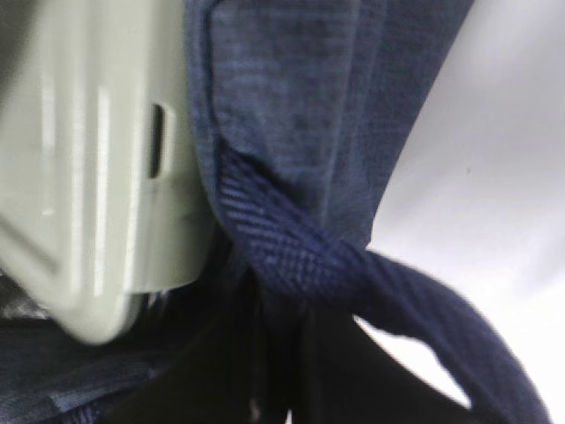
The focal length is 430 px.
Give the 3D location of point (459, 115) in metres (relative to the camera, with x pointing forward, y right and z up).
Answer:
(0.216, 0.087, 0.040)

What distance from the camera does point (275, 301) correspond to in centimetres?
8.6

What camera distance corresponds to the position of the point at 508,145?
0.209 m

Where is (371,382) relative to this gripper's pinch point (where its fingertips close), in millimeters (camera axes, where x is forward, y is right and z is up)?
(-57, 14, -2)

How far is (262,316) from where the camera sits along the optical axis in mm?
86

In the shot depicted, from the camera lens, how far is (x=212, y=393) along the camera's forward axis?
6.1 centimetres

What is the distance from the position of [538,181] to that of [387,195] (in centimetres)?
7.0

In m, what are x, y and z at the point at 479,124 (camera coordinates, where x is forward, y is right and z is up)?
(0.213, 0.095, 0.035)

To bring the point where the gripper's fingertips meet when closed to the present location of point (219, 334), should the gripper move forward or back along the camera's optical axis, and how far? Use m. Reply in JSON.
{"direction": "back", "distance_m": 0.041}

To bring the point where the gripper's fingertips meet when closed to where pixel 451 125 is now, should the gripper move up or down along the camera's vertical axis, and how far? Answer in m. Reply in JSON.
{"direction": "up", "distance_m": 0.061}

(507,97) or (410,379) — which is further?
(507,97)

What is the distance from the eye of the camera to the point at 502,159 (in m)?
0.211

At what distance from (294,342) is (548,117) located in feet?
0.578

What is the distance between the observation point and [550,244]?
0.679 feet

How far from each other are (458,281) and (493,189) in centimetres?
5.0

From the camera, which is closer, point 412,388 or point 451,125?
point 412,388

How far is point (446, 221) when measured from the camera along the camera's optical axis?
22.5 cm

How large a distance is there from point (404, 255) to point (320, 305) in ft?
0.516

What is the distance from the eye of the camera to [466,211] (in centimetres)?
22.0

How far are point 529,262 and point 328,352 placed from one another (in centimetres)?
17.7

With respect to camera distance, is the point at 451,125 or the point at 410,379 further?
the point at 451,125

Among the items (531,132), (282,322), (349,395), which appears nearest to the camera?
(349,395)

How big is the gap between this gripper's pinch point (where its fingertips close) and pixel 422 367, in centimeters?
15.5

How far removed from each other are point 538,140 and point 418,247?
7.6 cm

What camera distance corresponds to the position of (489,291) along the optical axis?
219mm

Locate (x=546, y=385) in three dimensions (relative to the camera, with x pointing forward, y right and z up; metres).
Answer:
(0.209, 0.126, -0.091)

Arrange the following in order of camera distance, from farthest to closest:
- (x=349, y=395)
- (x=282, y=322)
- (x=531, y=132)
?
1. (x=531, y=132)
2. (x=282, y=322)
3. (x=349, y=395)
